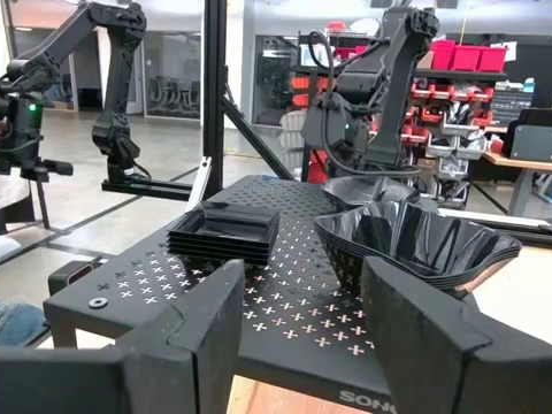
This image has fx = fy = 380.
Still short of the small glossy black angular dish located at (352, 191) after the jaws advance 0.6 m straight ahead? No
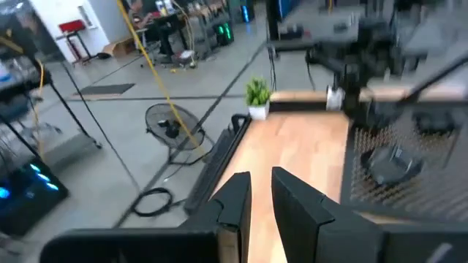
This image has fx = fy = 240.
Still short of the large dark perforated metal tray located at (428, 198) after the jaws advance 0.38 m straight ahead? No
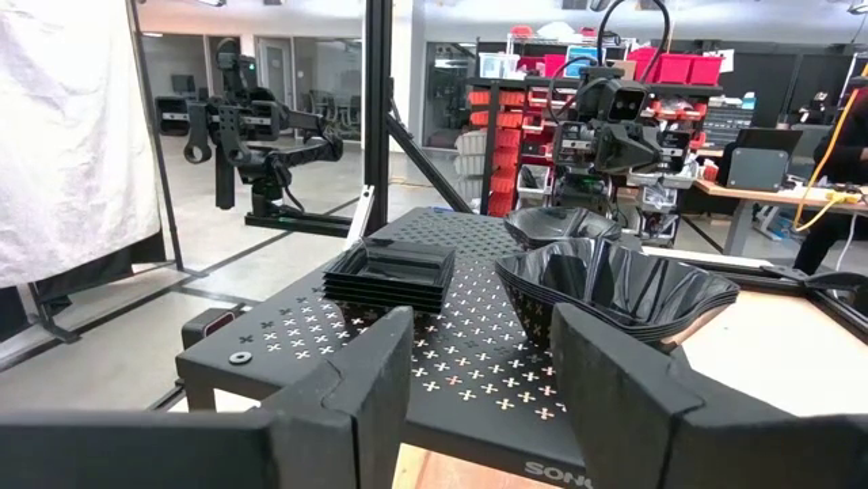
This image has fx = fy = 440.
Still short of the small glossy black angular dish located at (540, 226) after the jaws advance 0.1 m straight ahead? Yes
